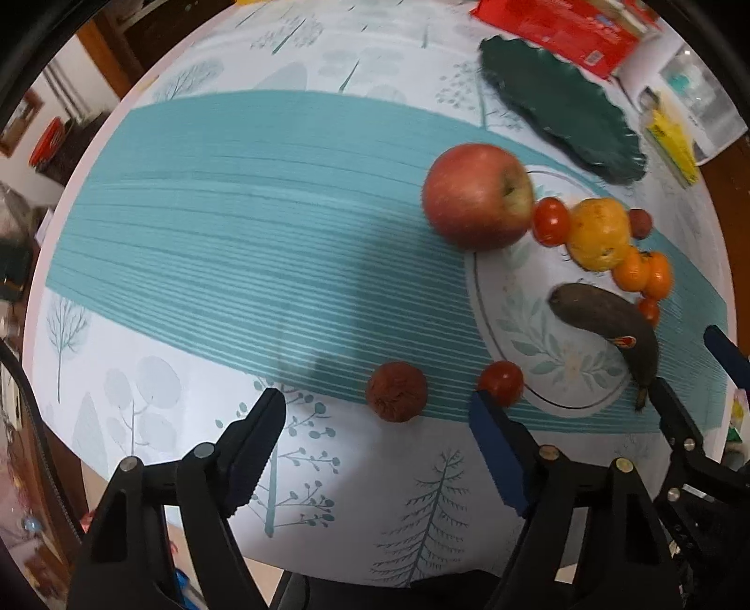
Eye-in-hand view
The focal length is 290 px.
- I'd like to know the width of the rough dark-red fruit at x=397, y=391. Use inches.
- It's about 1.2 inches across.
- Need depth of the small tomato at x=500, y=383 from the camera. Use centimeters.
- About 14.5 centimeters from the camera.
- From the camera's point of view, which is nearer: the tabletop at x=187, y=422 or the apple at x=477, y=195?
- The apple, I think.
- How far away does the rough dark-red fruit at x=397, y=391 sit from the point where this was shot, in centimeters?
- The camera is 13.7 centimeters from the rough dark-red fruit at x=397, y=391.
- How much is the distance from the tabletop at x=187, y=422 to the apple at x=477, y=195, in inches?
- roughly 8.4 inches
